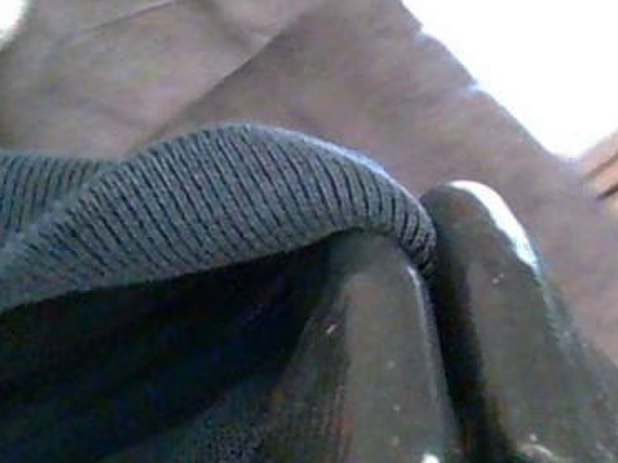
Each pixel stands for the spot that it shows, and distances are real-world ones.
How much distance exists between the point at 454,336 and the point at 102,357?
6.0cm

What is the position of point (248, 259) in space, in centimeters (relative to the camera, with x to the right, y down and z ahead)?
(-0.8, 0.4, 8.5)

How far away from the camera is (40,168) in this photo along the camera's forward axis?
0.290ft

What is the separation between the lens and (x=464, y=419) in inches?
2.40

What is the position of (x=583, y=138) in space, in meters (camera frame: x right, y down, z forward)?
(0.369, -0.124, 0.905)

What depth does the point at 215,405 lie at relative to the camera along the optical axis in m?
0.103

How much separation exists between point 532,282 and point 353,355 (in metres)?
0.022

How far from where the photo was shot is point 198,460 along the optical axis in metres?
0.100

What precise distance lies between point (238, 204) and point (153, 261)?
12mm

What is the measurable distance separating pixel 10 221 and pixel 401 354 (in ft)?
0.186

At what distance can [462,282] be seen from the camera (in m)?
0.073

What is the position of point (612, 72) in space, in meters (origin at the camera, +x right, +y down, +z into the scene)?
(0.437, -0.229, 0.977)

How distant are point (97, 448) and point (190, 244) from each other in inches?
1.84

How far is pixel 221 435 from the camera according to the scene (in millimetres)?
99

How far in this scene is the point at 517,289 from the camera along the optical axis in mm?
68

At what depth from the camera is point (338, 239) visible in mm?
81

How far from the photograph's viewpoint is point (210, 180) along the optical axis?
7.8 cm
